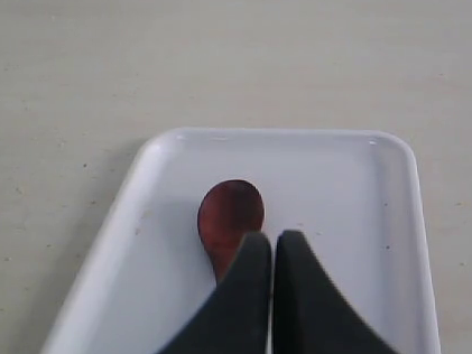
Q1. Horizontal alignment with the tray at [398, 214] requires moving which way, left or right?
A1. right

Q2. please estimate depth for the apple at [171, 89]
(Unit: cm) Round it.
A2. not visible

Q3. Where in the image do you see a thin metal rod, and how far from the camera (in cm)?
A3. can't see any thin metal rod

